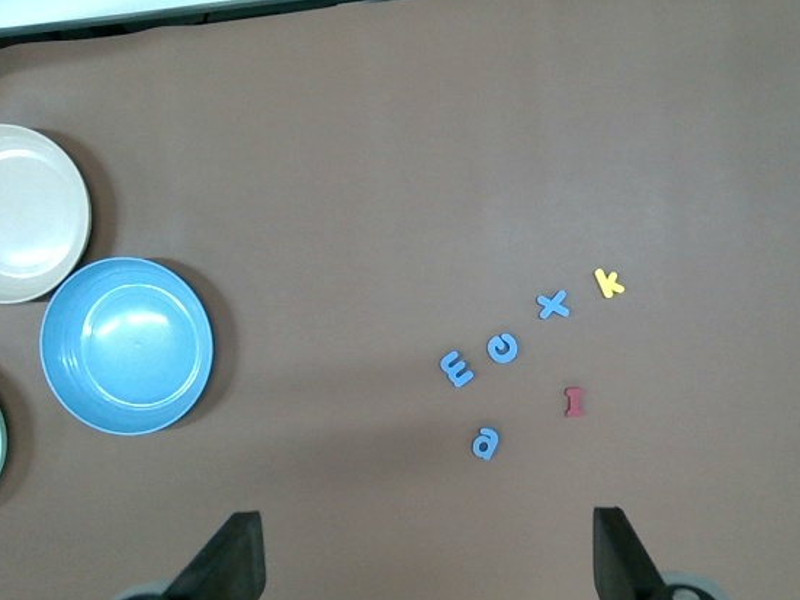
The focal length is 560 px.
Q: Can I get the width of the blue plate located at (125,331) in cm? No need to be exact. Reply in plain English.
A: The blue plate located at (125,331): about 20 centimeters.
